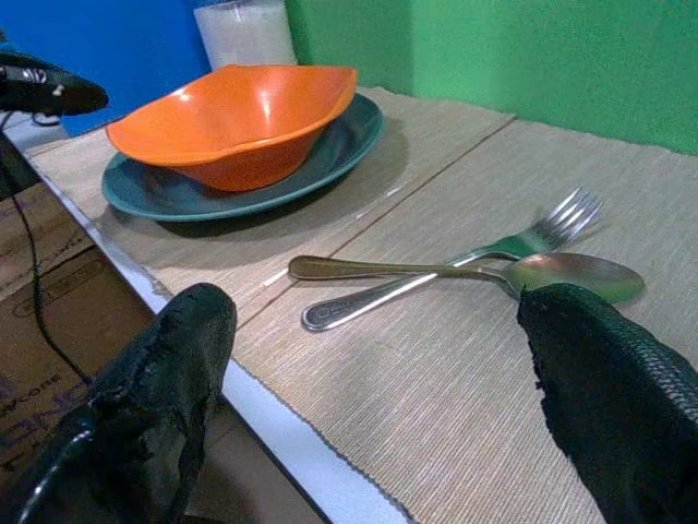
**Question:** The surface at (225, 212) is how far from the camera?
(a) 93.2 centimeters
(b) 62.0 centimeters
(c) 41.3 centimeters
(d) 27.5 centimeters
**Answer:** d

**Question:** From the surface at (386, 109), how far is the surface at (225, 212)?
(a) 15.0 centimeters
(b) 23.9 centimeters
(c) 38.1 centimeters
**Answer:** b

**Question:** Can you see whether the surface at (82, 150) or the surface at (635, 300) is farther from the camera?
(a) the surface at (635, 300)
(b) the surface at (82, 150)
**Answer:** b

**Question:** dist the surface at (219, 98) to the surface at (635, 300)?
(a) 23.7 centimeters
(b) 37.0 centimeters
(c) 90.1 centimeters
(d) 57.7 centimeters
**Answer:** b

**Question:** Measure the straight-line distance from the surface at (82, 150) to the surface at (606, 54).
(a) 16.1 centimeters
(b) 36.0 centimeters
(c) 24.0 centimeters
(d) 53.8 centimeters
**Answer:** d

